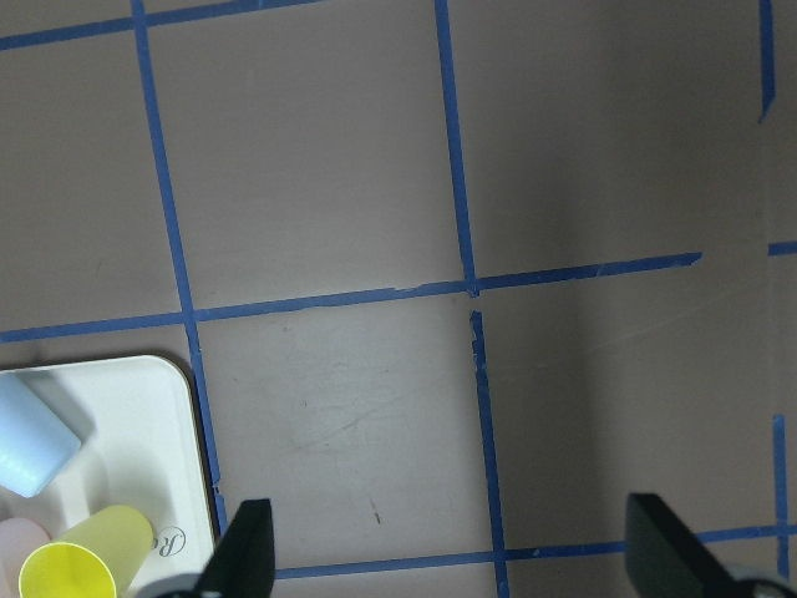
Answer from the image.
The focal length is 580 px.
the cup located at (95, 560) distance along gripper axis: 29.7 centimeters.
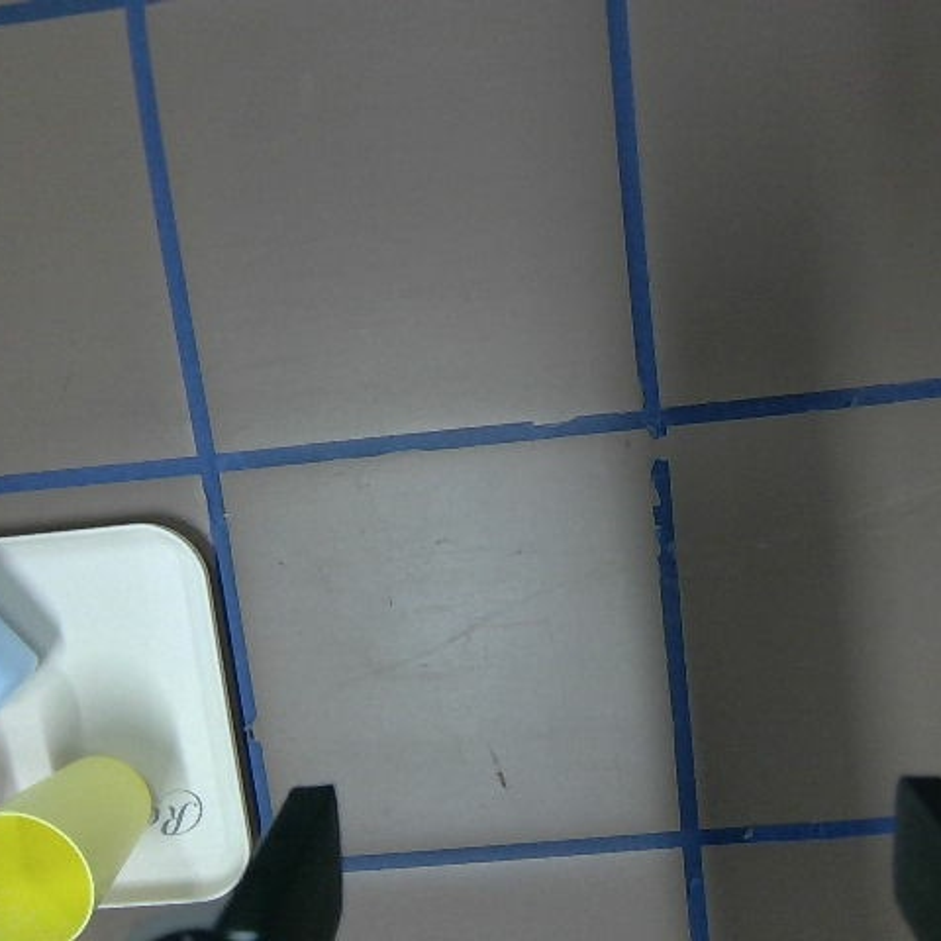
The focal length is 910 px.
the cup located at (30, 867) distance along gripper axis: 27.2 centimeters.
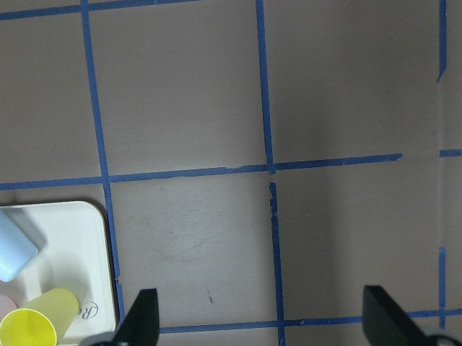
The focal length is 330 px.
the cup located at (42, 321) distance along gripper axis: 29.1 centimeters.
